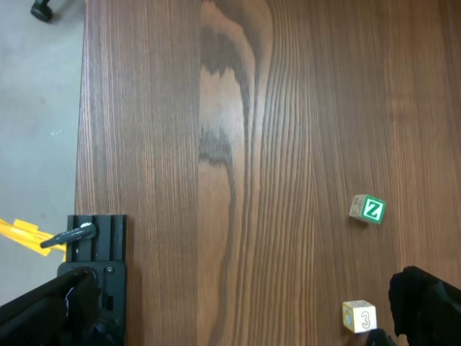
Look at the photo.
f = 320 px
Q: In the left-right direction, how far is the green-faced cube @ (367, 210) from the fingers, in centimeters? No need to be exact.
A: Right: 15 centimeters.
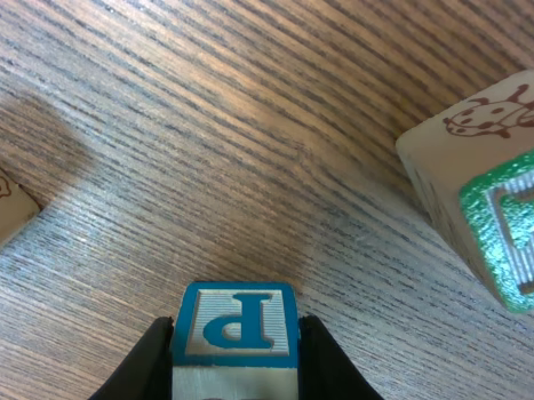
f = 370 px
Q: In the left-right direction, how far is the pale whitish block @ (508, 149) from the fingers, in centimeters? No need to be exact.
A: Right: 4 centimeters.
